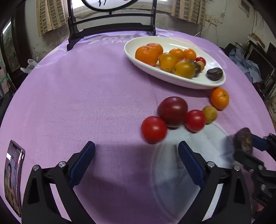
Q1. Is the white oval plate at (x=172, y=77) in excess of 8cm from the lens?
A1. Yep

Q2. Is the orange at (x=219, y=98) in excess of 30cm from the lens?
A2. Nope

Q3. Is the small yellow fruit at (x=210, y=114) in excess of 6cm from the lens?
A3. Yep

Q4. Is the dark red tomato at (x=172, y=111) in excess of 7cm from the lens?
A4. Yep

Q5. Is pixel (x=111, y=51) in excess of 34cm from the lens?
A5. Nope

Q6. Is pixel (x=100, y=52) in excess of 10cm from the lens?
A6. Yep

